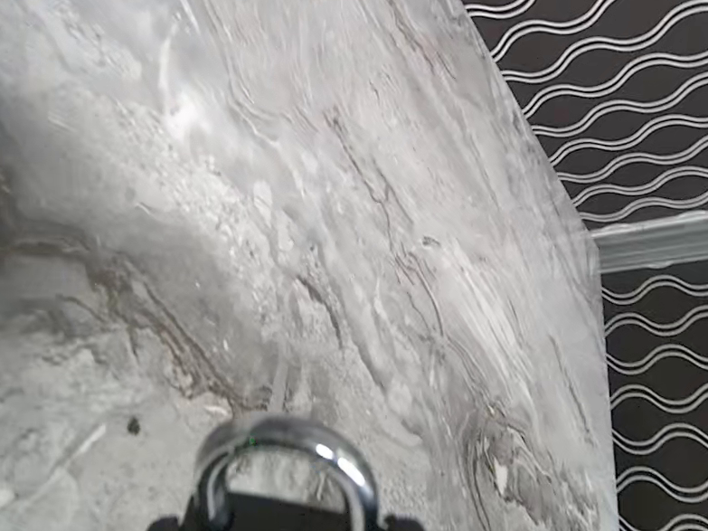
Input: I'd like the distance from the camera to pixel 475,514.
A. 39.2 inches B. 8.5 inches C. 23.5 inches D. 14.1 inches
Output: D
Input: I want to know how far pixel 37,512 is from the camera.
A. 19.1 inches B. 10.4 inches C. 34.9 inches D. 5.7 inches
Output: D
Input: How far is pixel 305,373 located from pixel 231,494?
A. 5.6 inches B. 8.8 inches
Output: A
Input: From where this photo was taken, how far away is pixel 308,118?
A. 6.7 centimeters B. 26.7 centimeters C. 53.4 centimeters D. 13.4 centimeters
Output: B
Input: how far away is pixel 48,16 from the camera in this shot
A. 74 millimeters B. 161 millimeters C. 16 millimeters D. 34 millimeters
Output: B
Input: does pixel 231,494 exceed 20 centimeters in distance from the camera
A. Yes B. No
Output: B
